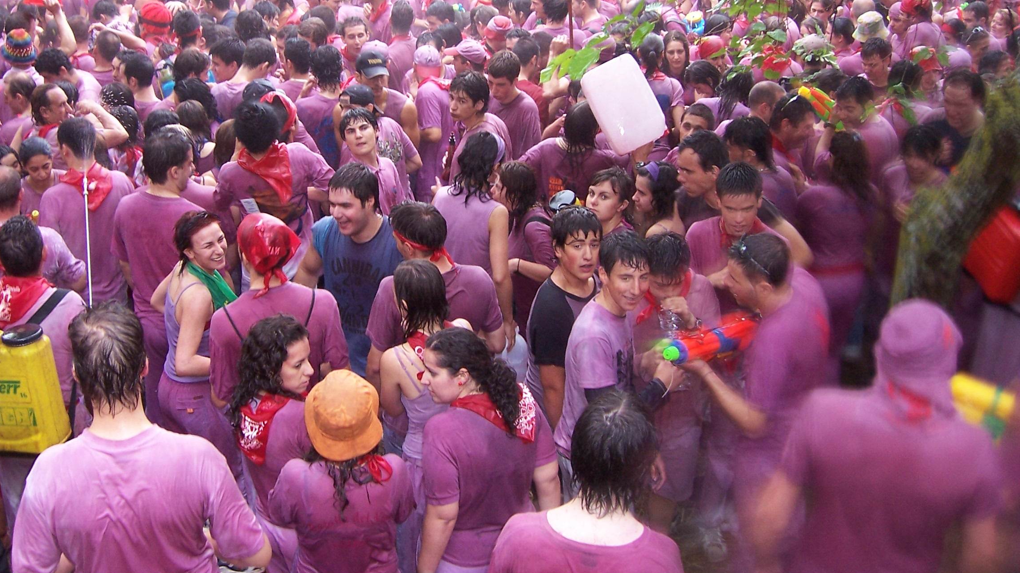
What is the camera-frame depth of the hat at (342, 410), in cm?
355.0
